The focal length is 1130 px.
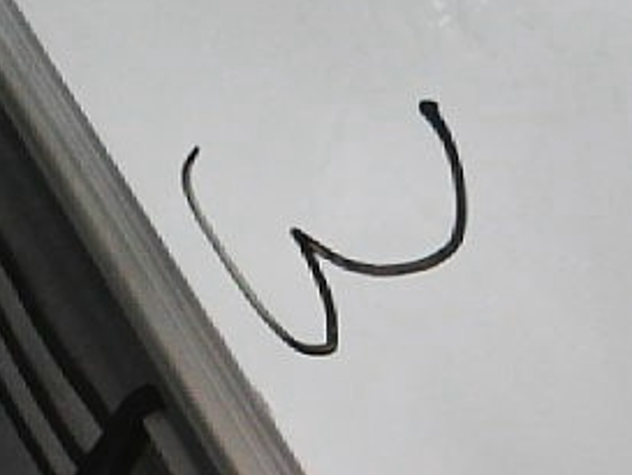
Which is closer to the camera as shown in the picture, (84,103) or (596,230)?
(596,230)

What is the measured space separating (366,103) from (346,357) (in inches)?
2.91

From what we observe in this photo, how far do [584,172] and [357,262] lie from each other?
6.7 centimetres

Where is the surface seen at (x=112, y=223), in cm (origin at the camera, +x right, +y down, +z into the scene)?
(-6.6, -0.5, 36.5)

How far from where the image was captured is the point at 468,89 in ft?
1.059

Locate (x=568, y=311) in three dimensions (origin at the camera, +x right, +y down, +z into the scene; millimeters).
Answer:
(66, 20, 304)

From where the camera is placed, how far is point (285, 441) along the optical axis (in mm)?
333

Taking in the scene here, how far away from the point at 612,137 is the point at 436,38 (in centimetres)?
5.7

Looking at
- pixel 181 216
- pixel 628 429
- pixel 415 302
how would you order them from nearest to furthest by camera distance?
pixel 628 429, pixel 415 302, pixel 181 216

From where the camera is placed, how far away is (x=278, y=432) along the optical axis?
335 millimetres

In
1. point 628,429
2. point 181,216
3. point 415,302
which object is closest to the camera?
point 628,429

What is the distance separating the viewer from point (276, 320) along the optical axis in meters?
0.339

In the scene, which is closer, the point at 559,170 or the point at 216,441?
the point at 559,170

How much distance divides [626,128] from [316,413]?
0.115 m

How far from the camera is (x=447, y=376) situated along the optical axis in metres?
0.315

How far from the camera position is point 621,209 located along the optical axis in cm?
30.2

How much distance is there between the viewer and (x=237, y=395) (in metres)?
0.342

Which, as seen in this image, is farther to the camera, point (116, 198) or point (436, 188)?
point (116, 198)

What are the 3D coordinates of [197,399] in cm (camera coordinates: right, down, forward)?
(-3.7, 5.0, 34.7)

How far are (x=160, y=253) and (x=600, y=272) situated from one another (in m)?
0.135

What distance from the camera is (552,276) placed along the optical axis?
12.09 inches

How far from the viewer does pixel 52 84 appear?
1.247ft

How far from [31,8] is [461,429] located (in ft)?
0.668
